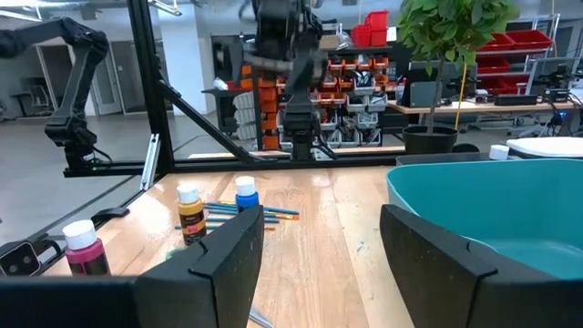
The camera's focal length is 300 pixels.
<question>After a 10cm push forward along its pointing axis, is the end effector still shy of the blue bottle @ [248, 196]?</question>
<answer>Yes.</answer>
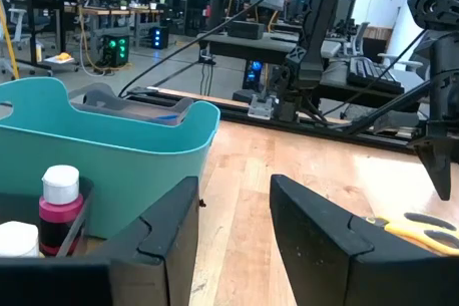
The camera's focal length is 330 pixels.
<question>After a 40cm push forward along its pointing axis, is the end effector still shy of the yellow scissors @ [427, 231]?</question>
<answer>No.</answer>
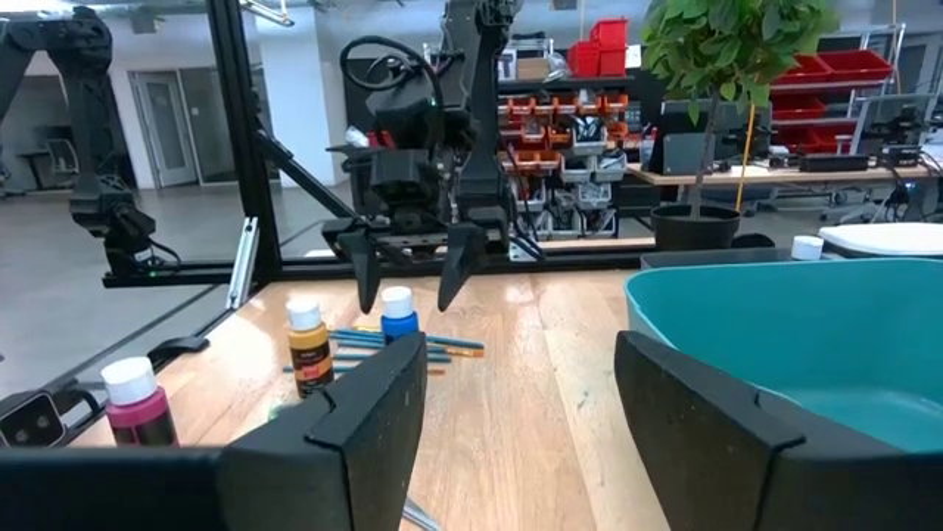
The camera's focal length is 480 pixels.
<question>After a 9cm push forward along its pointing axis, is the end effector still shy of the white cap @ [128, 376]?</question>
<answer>Yes.</answer>
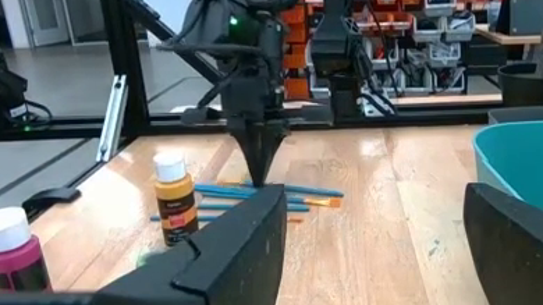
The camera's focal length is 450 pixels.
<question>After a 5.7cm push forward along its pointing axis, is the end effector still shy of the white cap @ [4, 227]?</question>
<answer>Yes.</answer>
